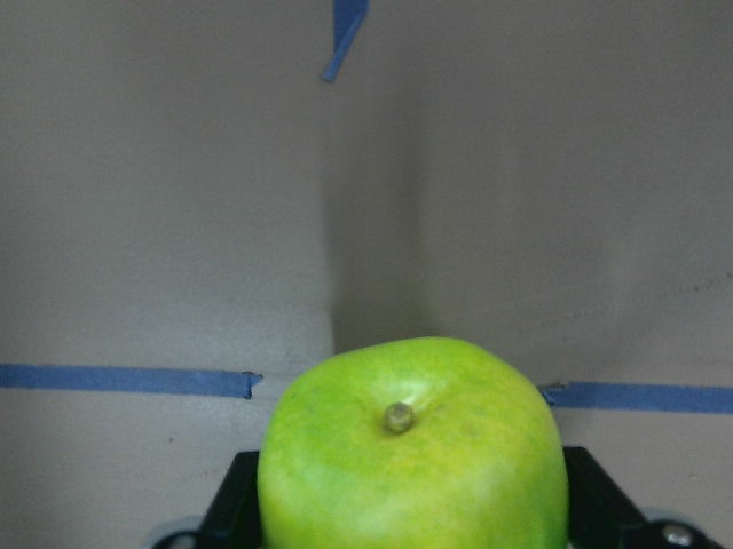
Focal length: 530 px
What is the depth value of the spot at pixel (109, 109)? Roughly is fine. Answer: About 16cm.
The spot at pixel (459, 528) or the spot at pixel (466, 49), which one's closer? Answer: The spot at pixel (459, 528).
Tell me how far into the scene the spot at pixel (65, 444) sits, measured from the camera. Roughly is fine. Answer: About 20cm.
